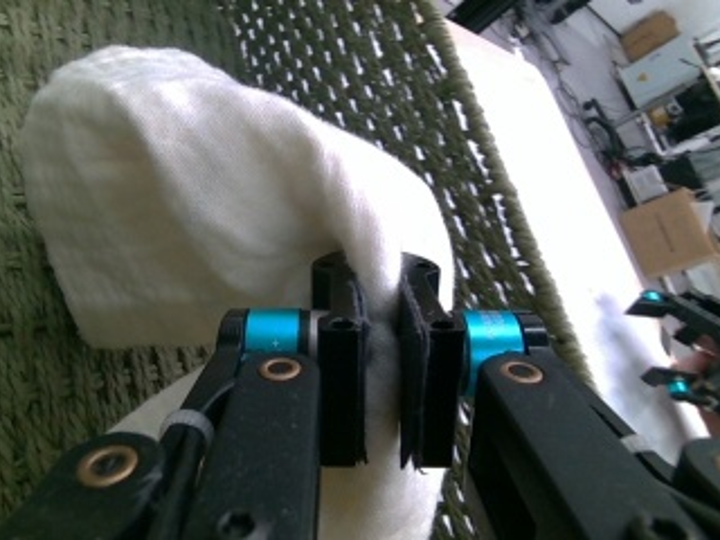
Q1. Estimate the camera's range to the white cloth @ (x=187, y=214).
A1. 0.105 m.

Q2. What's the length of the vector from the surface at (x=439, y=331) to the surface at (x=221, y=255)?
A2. 0.056 m.

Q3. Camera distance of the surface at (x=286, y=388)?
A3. 0.066 m.

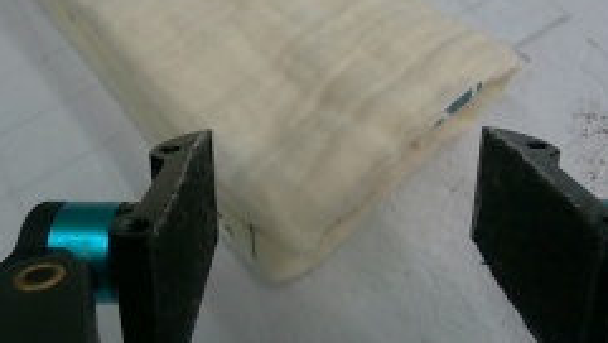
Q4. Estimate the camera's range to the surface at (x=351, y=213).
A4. 0.126 m.

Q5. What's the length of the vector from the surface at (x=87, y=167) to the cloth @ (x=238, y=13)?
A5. 0.058 m.

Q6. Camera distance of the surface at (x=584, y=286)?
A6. 0.072 m.

